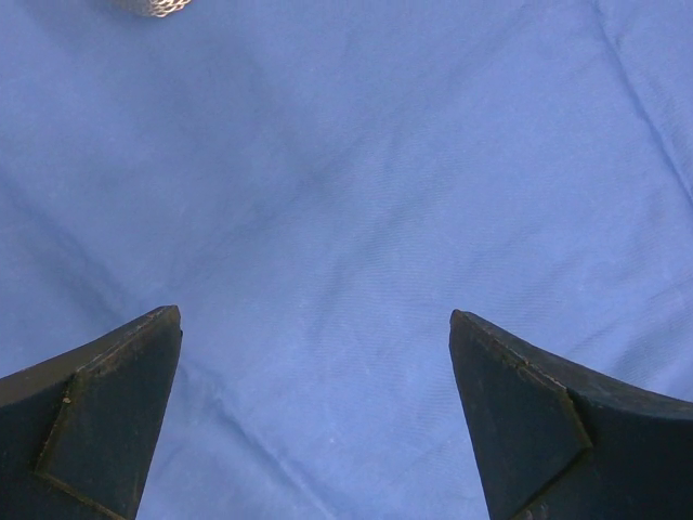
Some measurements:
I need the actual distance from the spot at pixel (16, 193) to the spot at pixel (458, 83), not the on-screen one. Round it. Approximately 0.25 meters.
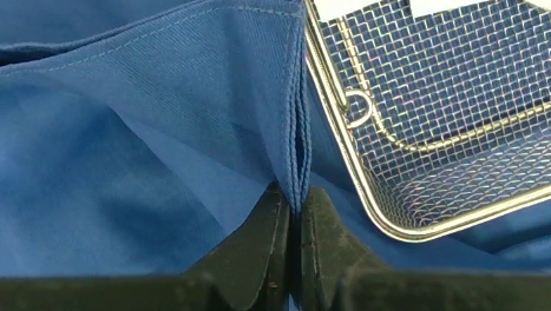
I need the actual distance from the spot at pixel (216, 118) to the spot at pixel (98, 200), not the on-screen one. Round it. Approximately 0.17 meters.
